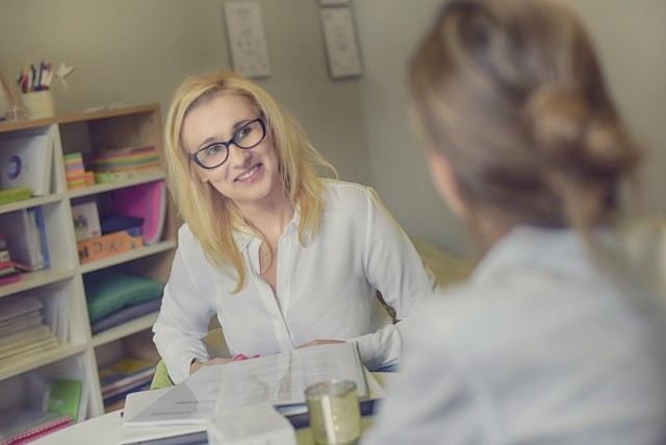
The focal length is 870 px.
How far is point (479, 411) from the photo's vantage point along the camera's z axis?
801 millimetres

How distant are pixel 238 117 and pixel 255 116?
41mm

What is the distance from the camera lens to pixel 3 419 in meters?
2.96

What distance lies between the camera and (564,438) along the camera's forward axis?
2.56ft

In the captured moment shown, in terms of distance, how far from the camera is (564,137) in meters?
0.81

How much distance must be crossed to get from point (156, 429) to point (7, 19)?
2.14 metres

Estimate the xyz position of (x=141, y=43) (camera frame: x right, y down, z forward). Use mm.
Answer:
(-765, -713, 3484)

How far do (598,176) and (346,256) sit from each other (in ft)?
3.81

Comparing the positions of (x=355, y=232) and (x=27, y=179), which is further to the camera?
(x=27, y=179)

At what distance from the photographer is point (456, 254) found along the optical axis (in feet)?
14.4

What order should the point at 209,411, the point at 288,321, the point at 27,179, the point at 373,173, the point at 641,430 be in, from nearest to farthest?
the point at 641,430 < the point at 209,411 < the point at 288,321 < the point at 27,179 < the point at 373,173

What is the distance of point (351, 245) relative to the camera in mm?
1976

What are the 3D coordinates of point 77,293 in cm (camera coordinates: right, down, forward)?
(-84, 23, 286)

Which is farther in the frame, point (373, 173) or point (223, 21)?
point (373, 173)

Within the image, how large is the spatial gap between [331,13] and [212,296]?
2.60m

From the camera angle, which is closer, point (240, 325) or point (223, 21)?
point (240, 325)

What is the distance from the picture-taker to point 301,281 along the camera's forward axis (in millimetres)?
1963

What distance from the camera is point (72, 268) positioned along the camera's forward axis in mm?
2857

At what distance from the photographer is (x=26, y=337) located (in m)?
2.80

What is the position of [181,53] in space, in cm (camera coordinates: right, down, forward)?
(-63, -70, 365)

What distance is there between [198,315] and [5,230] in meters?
1.16

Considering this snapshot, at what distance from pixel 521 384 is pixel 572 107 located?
259 mm

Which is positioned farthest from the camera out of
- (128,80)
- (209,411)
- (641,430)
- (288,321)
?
(128,80)
